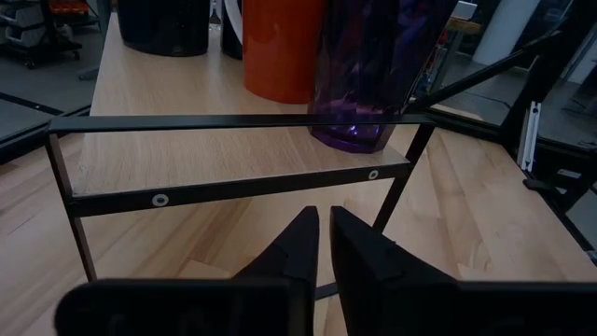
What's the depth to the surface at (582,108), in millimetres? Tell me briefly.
The estimated depth of the surface at (582,108) from the camera is 3847 millimetres.
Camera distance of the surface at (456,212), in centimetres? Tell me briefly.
Measured from the camera, the surface at (456,212) is 44 centimetres away.
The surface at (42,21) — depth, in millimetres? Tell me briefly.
From the lens, the surface at (42,21) is about 2614 millimetres away.
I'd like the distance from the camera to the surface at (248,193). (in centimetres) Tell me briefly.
In this image, the depth of the surface at (248,193) is roughly 17 centimetres.
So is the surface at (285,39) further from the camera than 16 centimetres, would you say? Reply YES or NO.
YES.
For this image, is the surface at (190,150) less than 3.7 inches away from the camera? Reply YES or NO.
NO.
